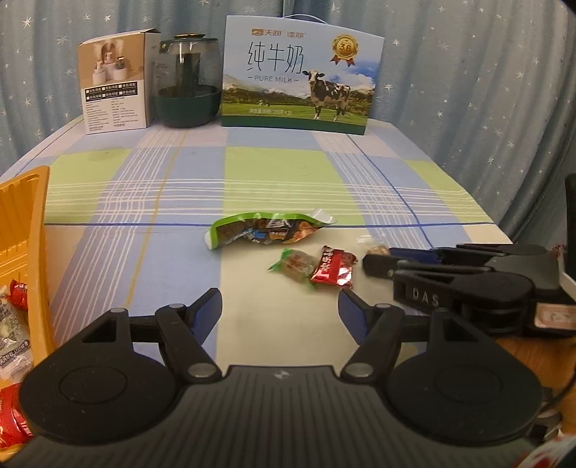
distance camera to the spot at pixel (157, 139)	387 millimeters
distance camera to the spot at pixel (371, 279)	223 millimeters
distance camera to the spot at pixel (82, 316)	157 millimeters
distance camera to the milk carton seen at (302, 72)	402 millimeters
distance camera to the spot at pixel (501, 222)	928 millimeters
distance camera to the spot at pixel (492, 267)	129 millimeters
